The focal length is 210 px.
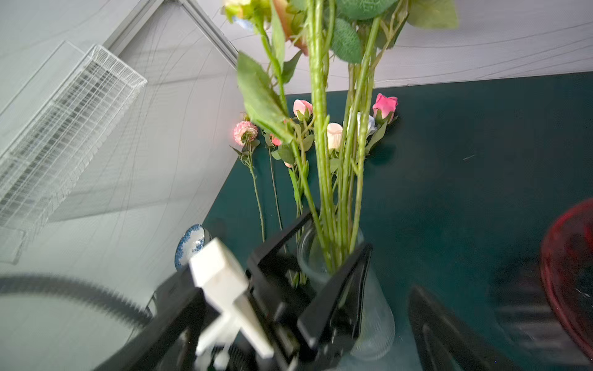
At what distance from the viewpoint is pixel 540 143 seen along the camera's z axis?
12.68 inches

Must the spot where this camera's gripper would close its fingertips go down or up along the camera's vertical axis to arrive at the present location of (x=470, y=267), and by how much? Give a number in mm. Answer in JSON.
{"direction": "down", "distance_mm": 65}

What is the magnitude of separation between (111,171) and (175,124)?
0.644 ft

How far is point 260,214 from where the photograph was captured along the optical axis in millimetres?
561

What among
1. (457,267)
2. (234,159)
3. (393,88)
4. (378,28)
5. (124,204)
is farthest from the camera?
(234,159)

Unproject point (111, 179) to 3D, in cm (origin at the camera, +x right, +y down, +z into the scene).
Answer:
(-49.9, -0.6, 54.0)

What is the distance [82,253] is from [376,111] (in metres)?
0.791

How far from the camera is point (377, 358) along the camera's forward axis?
0.303m

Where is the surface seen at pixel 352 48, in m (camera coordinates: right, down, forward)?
(0.039, -0.096, 0.162)

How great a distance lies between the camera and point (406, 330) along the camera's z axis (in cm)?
30.4

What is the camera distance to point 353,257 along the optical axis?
17.8 cm

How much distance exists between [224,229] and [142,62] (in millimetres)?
469

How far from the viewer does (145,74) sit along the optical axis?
0.551m

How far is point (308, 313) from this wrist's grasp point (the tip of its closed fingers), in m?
0.082

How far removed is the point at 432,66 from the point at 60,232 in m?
0.934

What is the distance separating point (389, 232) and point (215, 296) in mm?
320

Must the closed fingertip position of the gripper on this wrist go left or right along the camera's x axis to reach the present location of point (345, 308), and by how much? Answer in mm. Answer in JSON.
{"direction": "right", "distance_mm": 37}

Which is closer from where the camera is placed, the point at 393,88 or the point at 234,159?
the point at 393,88

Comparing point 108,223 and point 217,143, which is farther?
point 217,143

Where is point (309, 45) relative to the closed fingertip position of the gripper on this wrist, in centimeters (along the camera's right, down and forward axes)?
(0.5, -15.1, 6.9)

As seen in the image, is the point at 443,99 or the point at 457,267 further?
the point at 443,99

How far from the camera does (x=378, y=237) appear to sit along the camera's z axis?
1.250 ft

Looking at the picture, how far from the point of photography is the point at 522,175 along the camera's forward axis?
31.6 cm

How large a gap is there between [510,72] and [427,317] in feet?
1.707

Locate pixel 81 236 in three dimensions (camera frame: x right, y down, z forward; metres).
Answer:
(-0.560, 0.129, 0.524)

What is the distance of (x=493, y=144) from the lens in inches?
13.97

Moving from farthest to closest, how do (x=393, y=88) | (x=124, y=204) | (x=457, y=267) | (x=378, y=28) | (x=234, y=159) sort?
(x=234, y=159), (x=124, y=204), (x=393, y=88), (x=457, y=267), (x=378, y=28)
